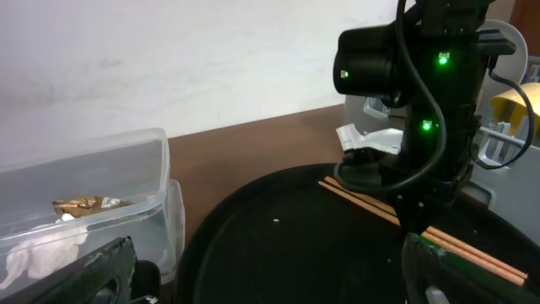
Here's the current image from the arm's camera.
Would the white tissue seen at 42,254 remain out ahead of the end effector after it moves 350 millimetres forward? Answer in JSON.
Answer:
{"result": false}
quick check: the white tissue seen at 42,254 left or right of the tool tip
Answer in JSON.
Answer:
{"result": "left"}
